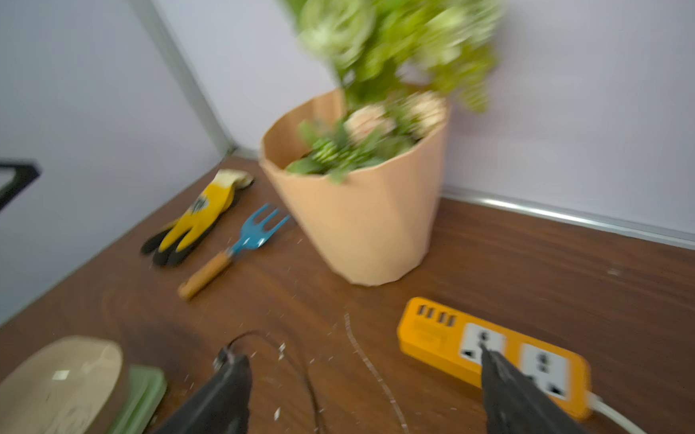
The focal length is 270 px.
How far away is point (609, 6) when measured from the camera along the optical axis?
236 millimetres

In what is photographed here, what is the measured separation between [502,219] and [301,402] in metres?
0.35

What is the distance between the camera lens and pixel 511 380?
7.4cm

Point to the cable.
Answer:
(305,377)

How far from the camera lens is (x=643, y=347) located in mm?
237

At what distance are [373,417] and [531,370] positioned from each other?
148 mm

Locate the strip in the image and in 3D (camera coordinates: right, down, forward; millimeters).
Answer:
[438,333], at (92, 109, 265)

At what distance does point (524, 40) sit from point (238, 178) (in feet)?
1.78

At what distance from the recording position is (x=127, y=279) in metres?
0.51

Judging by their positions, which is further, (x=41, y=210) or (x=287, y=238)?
(x=41, y=210)

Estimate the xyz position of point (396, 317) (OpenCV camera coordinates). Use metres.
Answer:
(0.060, 0.113, 0.320)

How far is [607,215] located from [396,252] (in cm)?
29.2

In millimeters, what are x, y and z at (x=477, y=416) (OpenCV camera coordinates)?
(117, 167, 235)

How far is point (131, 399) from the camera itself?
28.6 cm

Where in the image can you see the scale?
[144,395]

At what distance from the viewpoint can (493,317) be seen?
0.955 feet

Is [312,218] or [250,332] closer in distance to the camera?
[312,218]

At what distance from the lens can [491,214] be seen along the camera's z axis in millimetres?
398

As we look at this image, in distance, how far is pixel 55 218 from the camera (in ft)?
1.77

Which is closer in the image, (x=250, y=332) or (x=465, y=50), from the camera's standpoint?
(x=465, y=50)
